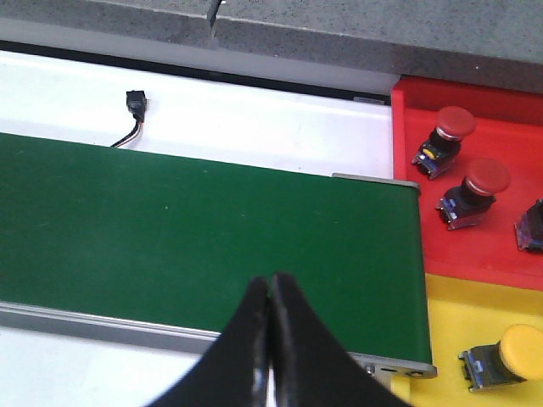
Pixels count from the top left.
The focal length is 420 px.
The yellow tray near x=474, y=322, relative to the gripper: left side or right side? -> Right
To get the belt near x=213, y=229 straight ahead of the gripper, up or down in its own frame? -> Down
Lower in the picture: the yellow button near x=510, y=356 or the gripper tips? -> The yellow button near x=510, y=356
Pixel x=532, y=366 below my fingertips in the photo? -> Yes
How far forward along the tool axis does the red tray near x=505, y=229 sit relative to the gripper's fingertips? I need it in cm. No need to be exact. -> Roughly 29 cm
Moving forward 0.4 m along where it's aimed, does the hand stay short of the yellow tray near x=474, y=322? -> No
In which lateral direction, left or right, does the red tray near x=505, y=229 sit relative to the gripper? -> Right
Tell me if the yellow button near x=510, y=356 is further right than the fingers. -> Yes
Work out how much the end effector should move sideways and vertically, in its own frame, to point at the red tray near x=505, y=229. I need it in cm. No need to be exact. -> 23 cm to the right, then 11 cm down
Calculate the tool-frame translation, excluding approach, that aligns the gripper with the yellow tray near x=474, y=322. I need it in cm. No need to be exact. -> 18 cm to the right, then 17 cm down
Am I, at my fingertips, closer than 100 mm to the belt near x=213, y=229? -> No
